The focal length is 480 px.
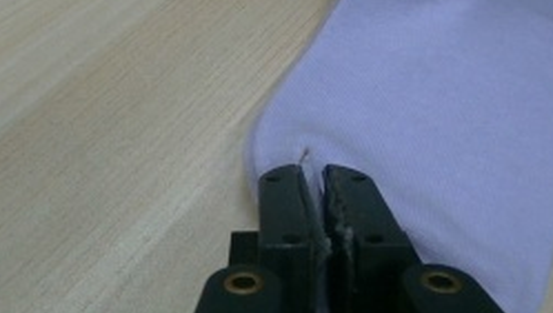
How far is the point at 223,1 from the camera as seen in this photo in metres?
0.158

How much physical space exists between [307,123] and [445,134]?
0.123 ft

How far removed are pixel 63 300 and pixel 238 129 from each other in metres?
0.061

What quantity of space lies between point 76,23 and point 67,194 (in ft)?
0.187

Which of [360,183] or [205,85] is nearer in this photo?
[360,183]

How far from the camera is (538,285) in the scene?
0.107m

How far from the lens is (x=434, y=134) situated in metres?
0.127

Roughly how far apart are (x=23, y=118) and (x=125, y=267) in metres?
0.050

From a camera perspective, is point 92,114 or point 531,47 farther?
point 531,47

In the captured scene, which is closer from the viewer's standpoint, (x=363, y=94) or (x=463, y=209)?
(x=463, y=209)

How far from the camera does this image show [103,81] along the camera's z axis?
136 mm

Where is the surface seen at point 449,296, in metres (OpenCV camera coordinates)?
(0.024, 0.019, 0.066)

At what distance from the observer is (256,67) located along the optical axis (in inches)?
5.76

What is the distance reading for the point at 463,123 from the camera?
133 millimetres

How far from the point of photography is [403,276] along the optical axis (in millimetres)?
70

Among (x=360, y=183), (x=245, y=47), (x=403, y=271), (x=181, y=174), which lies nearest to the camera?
(x=403, y=271)

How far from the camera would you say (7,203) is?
11.5cm

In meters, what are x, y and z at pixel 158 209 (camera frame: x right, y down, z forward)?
(-0.029, 0.013, 0.120)

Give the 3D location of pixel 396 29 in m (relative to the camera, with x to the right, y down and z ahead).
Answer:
(0.039, -0.041, 0.157)

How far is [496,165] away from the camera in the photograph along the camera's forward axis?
12.5 centimetres

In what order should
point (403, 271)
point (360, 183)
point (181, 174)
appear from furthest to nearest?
point (181, 174)
point (360, 183)
point (403, 271)

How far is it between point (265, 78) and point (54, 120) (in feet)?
0.195

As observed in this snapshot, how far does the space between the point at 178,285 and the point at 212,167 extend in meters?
0.032
